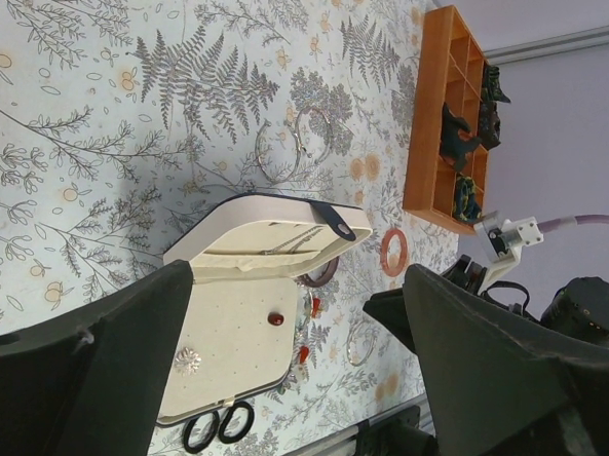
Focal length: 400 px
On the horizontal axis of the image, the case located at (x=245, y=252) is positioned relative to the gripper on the left.
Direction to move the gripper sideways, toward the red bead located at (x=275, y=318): left.
